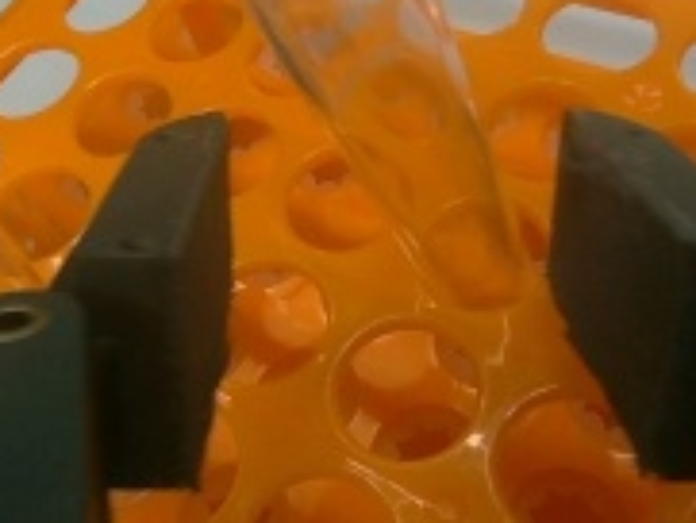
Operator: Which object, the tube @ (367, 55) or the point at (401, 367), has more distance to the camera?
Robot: My answer is the point at (401, 367).
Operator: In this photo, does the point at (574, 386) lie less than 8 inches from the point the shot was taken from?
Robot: Yes.
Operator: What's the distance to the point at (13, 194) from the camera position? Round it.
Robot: I'd estimate 5 inches.
